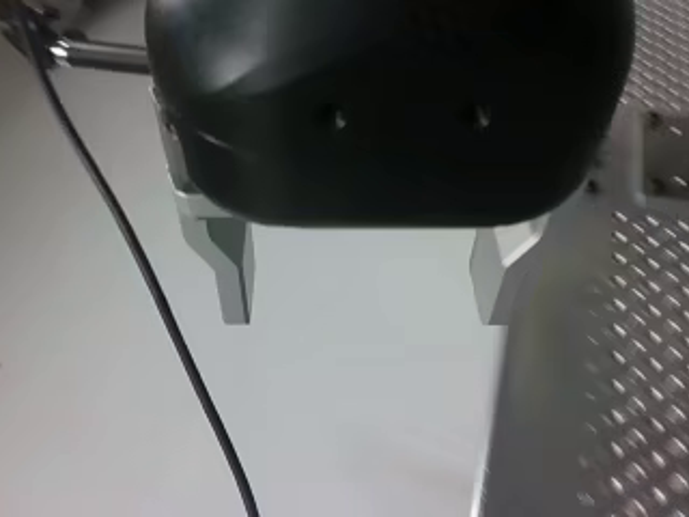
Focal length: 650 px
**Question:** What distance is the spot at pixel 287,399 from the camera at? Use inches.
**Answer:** 15.1

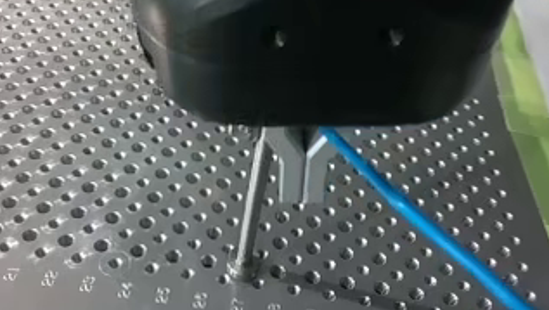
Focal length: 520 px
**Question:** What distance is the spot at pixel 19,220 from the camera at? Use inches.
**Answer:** 11.7

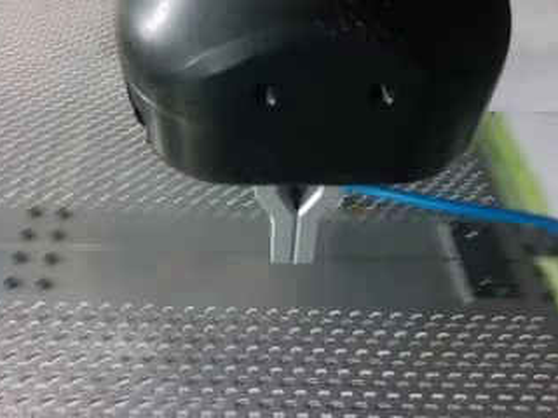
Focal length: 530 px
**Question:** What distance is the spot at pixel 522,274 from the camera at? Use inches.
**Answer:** 22.2

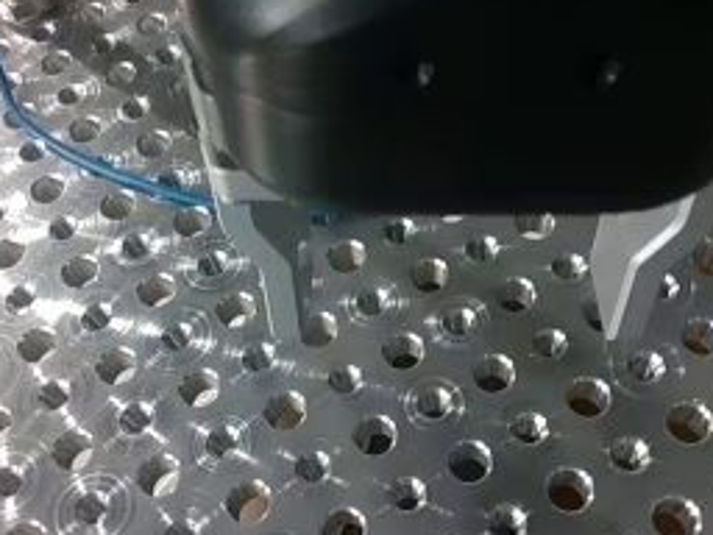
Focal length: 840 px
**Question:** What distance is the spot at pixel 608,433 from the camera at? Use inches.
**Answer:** 6.6

